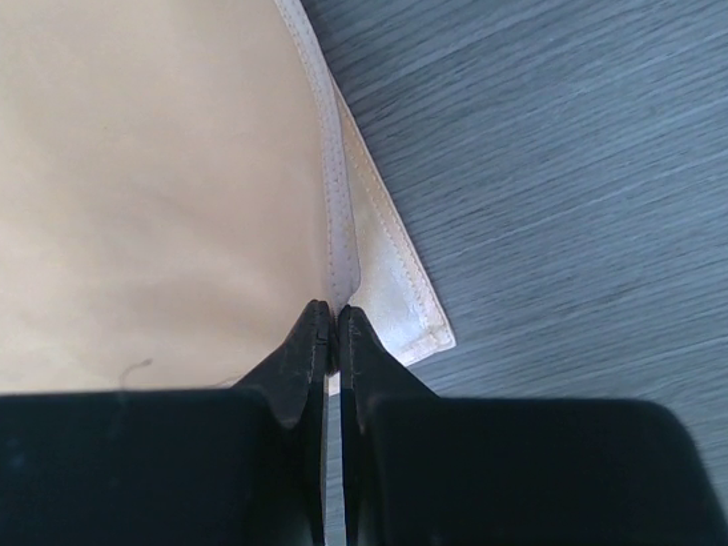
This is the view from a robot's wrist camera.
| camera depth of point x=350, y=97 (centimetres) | 17.1 |
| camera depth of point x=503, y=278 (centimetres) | 19.3 |
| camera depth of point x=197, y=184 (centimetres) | 18.6 |
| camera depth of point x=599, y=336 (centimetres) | 19.8 |
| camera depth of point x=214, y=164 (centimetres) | 18.2 |
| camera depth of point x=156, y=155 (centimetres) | 18.4 |
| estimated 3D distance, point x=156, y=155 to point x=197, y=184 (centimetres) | 1.8 |
